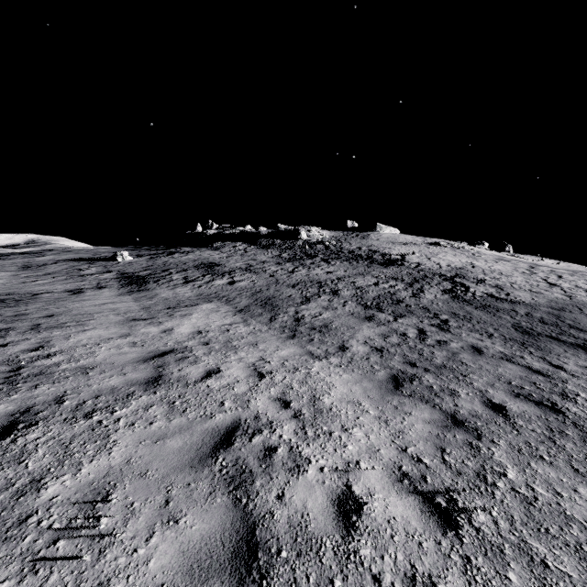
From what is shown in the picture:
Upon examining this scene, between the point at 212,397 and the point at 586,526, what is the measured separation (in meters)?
5.21

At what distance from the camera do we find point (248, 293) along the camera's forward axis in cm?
1689

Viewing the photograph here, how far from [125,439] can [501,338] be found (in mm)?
11811

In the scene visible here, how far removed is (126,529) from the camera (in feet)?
9.41

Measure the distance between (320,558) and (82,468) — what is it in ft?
9.82

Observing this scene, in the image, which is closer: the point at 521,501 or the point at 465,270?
the point at 521,501

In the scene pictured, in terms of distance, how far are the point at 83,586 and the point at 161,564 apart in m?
0.59

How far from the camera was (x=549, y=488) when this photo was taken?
12.2 feet

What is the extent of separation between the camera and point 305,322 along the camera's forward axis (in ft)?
39.5

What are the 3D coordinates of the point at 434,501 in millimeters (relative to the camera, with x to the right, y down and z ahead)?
(1655, 2441, 3449)

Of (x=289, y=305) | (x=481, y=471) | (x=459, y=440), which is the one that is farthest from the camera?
(x=289, y=305)

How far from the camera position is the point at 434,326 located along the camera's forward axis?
11.9m

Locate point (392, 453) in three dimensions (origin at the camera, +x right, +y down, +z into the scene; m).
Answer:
(1.43, 2.32, 4.25)

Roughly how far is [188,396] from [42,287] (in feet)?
56.1

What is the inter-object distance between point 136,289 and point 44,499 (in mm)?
16331

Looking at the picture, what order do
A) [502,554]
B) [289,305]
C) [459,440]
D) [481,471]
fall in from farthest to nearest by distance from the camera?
[289,305] → [459,440] → [481,471] → [502,554]

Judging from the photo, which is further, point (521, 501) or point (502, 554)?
point (521, 501)

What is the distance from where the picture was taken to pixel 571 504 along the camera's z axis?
137 inches

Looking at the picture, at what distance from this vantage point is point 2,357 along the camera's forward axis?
6816 mm

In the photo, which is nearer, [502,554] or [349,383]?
[502,554]

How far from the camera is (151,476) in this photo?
3529mm

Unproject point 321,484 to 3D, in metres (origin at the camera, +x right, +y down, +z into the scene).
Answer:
(0.34, 2.31, 3.54)

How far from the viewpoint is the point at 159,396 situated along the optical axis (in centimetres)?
534
